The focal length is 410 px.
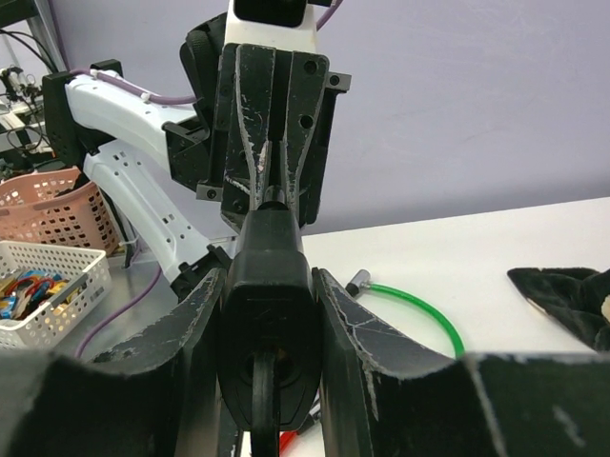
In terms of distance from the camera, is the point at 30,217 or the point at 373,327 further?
the point at 30,217

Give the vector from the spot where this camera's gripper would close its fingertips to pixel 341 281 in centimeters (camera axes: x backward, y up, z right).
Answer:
(-53.8, -7.0, 7.2)

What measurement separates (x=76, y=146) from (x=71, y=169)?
0.510 metres

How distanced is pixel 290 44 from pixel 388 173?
59.5 centimetres

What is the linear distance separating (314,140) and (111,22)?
1.995ft

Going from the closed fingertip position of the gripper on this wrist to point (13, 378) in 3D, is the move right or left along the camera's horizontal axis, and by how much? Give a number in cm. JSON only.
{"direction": "left", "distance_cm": 1.6}

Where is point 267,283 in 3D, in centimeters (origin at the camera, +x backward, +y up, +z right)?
(-10.5, -1.4, -1.0)

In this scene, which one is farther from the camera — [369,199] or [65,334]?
[369,199]

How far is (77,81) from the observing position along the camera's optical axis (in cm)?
44.2

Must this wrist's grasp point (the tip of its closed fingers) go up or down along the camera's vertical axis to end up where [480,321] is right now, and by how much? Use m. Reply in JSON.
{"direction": "down", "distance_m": 0.108}

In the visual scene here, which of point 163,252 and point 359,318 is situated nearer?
point 359,318

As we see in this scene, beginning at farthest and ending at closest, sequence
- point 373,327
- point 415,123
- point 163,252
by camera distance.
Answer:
point 415,123, point 163,252, point 373,327

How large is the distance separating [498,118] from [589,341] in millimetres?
413

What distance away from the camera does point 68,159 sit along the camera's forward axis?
50.3 cm

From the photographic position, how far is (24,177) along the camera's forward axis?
928mm

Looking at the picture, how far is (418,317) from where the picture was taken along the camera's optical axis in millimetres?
579

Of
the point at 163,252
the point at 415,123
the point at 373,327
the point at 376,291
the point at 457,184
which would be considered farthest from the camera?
the point at 457,184

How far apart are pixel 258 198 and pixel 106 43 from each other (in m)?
0.659

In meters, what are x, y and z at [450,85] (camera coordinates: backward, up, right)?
(-0.726, 0.247, 0.249)

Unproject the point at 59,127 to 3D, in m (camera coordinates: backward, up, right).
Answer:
(-0.478, 0.124, -0.298)

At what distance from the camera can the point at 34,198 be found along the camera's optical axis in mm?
940

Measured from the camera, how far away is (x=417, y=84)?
2.377 ft

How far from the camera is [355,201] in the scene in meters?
0.840

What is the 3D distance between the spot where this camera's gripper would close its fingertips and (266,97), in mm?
113

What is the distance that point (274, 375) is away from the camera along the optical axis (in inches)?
4.03

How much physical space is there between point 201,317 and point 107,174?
0.459 m

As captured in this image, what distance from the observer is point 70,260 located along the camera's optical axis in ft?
2.485
